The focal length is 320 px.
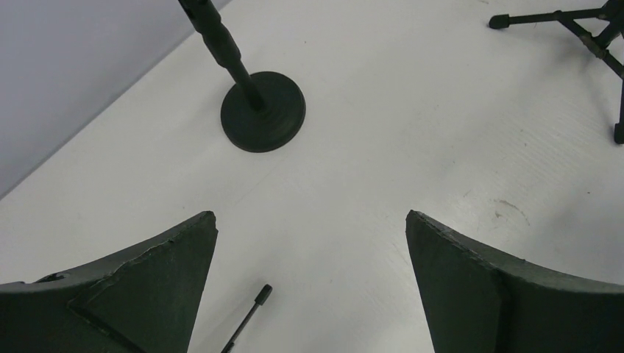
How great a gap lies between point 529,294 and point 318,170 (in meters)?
0.316

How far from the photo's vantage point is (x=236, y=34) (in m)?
0.465

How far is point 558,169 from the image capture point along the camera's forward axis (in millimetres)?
329

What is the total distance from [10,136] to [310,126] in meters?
0.404

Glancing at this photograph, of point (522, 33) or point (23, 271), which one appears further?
point (23, 271)

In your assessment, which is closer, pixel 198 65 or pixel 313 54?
pixel 313 54

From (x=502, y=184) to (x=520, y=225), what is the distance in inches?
1.75

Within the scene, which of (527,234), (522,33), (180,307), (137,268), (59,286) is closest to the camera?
(59,286)

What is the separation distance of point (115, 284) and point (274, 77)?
1.222ft

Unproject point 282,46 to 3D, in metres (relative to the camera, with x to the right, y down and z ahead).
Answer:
(-0.046, -0.185, 0.442)

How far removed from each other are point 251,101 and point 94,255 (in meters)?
0.278

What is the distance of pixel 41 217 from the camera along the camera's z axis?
0.431 m

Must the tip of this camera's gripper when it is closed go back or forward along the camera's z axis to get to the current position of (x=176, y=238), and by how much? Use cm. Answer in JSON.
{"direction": "back", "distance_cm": 4.4}

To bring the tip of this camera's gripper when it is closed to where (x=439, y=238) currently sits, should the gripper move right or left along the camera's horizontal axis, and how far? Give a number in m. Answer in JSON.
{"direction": "right", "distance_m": 0.045}

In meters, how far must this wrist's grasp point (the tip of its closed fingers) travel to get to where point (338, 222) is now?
0.208

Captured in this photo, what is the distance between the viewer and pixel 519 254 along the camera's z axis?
0.312 meters

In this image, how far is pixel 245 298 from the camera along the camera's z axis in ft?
1.142

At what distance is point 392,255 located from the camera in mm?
333

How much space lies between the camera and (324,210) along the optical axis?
0.361 metres

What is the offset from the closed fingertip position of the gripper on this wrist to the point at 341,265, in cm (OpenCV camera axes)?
(2.9, 7.3, 19.0)

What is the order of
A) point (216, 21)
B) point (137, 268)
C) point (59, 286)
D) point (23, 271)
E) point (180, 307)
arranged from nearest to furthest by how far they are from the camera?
1. point (59, 286)
2. point (137, 268)
3. point (180, 307)
4. point (216, 21)
5. point (23, 271)

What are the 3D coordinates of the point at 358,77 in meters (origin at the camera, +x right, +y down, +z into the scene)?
(0.054, -0.130, 0.405)

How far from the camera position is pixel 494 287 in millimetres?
78

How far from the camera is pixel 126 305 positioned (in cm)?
7.7

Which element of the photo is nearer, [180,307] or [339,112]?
[180,307]

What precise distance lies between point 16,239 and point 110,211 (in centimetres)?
14.4

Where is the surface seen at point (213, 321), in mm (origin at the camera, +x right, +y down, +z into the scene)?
(-113, 154, 347)
